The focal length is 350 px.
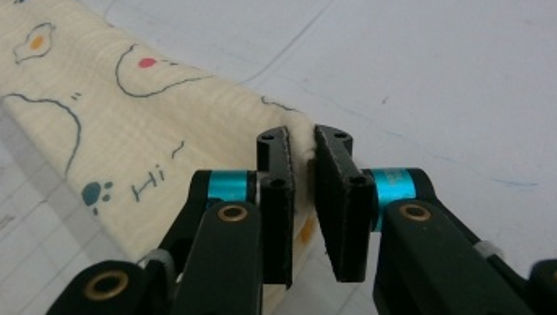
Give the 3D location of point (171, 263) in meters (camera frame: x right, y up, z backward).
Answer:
(-0.020, -0.019, -0.064)

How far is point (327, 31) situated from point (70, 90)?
13.2 centimetres

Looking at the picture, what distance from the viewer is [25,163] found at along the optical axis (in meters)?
0.180

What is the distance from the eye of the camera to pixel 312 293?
0.402ft

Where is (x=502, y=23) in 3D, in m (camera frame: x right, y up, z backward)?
(0.101, 0.061, -0.161)

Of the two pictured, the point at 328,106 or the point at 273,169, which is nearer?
the point at 273,169

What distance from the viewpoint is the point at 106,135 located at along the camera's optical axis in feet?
0.485

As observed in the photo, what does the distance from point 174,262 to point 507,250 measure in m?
0.106

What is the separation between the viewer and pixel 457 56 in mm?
157

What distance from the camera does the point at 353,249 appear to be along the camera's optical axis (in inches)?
3.04

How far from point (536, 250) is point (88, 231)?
0.169 meters

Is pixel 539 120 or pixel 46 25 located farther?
pixel 46 25

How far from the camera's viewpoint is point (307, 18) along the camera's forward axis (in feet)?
0.617

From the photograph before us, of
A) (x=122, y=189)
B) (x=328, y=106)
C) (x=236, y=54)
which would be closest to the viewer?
(x=122, y=189)

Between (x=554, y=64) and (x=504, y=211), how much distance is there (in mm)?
71

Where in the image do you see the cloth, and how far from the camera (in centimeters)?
(122, 104), 15.4 centimeters

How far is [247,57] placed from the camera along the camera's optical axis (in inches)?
7.21

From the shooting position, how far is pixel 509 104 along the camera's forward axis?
0.141 metres
